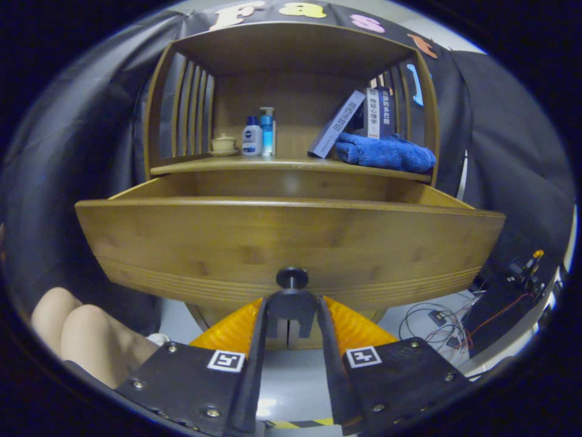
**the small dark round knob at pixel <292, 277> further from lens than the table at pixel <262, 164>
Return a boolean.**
false

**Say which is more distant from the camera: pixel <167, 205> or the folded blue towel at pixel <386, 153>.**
the folded blue towel at pixel <386, 153>

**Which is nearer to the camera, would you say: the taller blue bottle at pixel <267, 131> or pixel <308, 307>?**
pixel <308, 307>

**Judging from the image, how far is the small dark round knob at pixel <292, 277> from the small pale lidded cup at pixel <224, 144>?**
51.6 centimetres

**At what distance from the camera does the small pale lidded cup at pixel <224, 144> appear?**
52.8 centimetres

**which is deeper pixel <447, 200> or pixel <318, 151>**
pixel <318, 151>

